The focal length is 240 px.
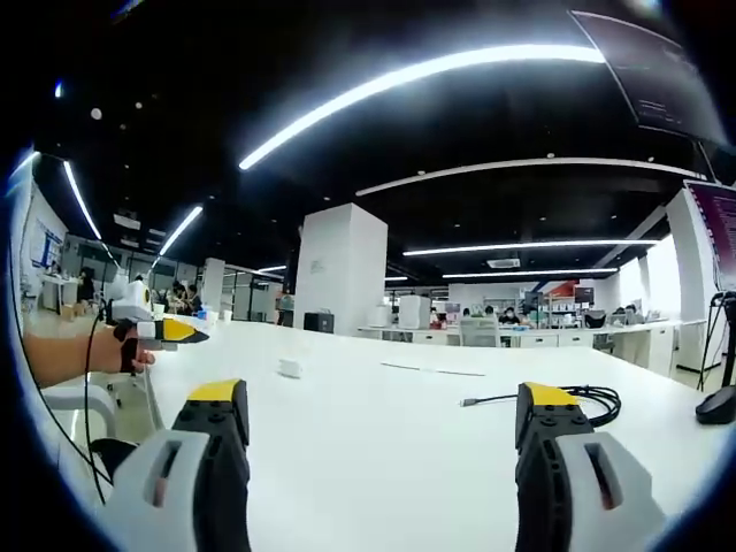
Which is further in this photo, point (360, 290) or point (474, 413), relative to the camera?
point (360, 290)

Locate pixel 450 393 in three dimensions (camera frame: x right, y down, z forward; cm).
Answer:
(12.5, 20.7, 39.9)

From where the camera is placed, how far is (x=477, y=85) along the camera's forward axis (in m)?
1.54

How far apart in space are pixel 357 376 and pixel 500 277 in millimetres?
5673

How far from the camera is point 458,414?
297 millimetres

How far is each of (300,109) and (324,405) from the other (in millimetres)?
2659

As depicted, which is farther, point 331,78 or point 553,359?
point 331,78

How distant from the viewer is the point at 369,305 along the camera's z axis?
3771 millimetres

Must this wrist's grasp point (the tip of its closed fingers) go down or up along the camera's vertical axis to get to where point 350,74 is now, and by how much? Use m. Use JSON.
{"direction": "up", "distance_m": 1.889}

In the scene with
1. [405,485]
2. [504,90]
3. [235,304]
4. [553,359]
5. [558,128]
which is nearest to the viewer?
[405,485]

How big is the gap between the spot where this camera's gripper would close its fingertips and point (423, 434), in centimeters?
17.0

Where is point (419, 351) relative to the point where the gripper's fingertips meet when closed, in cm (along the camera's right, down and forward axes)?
(14.8, 24.3, 86.8)

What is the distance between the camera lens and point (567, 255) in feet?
14.86

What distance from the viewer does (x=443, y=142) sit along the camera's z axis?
2.35m

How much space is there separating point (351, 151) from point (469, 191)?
1799 mm

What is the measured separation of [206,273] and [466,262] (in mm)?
6770

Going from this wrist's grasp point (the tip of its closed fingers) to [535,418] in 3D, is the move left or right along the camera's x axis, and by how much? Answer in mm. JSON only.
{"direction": "right", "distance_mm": 46}

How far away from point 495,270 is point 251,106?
5.51 meters

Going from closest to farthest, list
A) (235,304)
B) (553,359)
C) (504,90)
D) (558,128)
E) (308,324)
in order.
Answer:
(553,359) < (504,90) < (558,128) < (308,324) < (235,304)

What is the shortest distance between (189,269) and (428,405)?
778.9 centimetres

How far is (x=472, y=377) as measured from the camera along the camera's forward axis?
0.51 m

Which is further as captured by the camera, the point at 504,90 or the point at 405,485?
the point at 504,90

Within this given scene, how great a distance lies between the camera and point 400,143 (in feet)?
8.06

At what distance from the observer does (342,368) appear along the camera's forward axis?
585 mm

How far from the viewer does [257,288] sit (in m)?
5.57

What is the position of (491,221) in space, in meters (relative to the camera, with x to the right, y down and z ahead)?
(1.973, -1.071, 3.961)

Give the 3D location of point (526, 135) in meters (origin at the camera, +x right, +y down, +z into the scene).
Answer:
(1.583, -1.601, 1.960)
